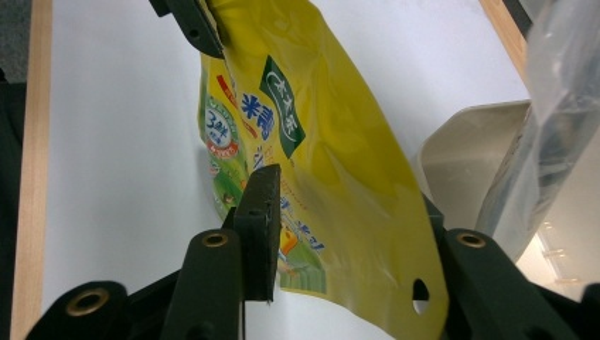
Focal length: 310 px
Looking through the camera, the point at x=316, y=217 is about 11 cm away.
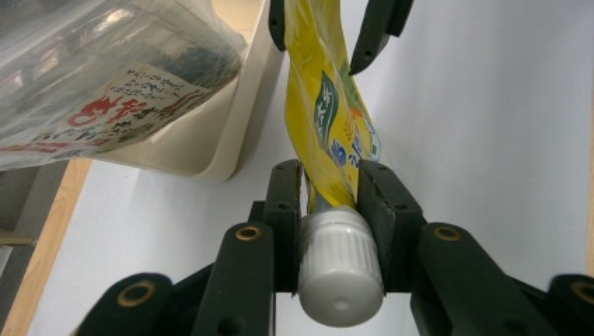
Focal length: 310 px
Looking through the camera, the point at x=216, y=224 is about 30 cm away.
